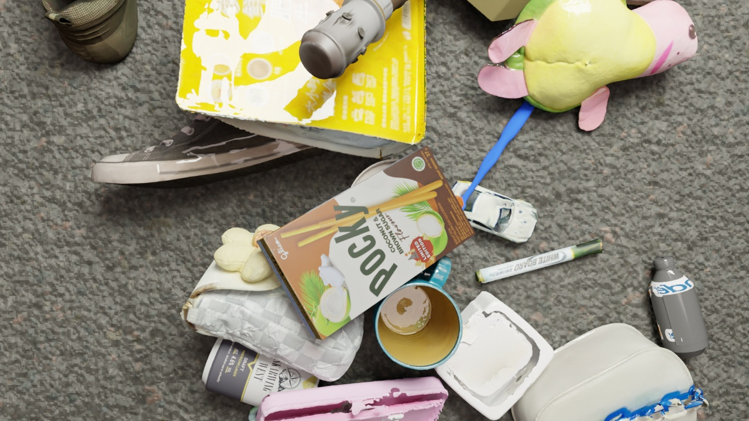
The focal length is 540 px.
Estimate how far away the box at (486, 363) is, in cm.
57.6
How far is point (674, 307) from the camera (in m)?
0.57
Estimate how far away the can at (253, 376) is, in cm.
56.9
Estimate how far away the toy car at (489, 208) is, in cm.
59.5
